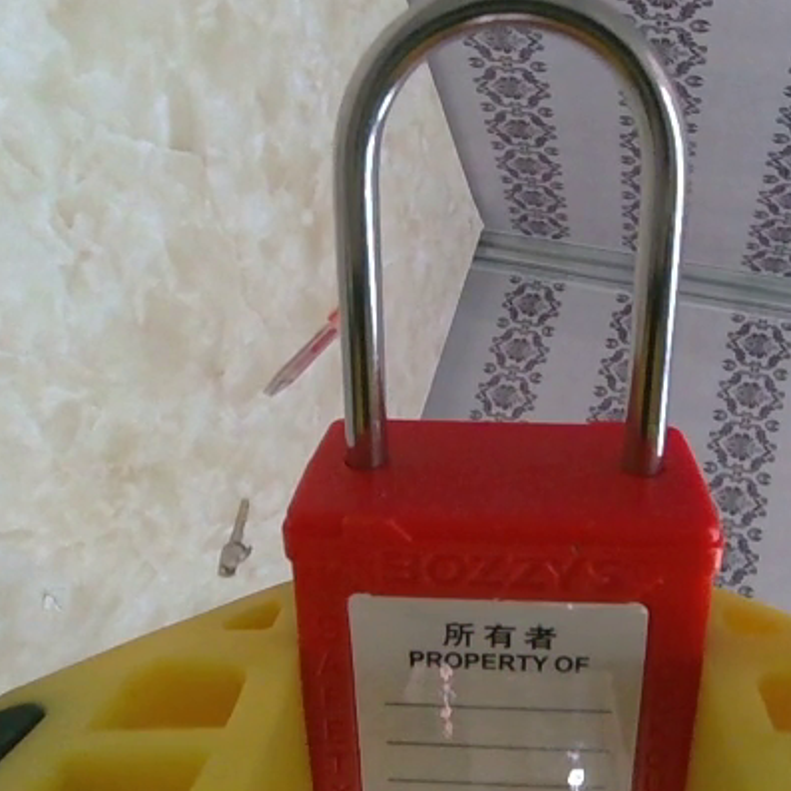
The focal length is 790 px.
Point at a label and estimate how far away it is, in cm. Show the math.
Location: (497, 704)
Edges: (357, 703), (638, 703)
Size in the image = 638 − 357 = 281 px
Actual size ≈ 2.7 cm
Depth = focal length × actual size ÷ size in the image = 790 × 2.7 ÷ 281 = 7.6 cm
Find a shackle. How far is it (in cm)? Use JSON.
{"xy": [519, 0], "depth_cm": 6.9}
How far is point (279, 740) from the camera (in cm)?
6.6
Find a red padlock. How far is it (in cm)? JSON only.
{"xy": [507, 578], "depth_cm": 7.2}
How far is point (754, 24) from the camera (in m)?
0.57
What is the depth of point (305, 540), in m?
0.07
